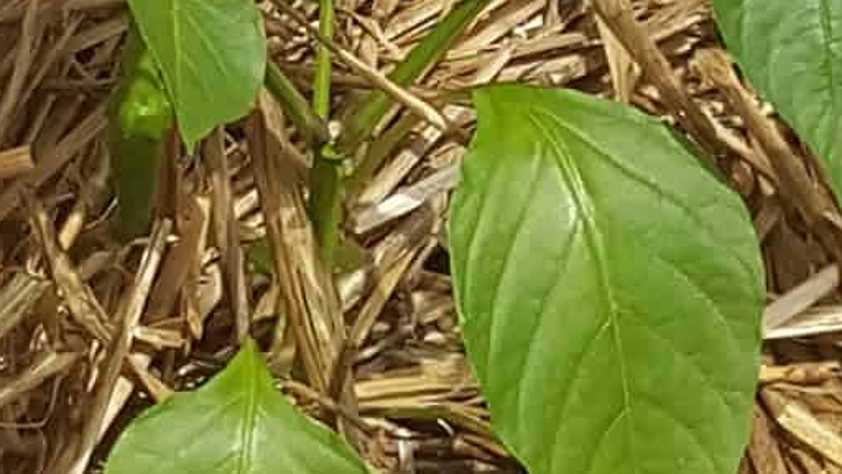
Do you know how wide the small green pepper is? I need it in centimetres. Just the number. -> 1.2
